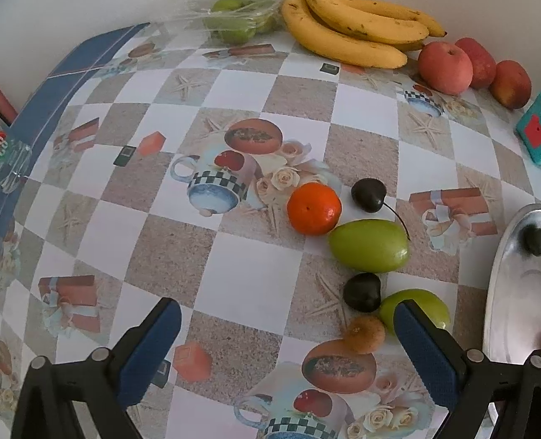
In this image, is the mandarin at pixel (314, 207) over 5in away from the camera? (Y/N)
Y
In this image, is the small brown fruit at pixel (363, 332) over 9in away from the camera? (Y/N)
N
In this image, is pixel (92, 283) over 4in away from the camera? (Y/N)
Y
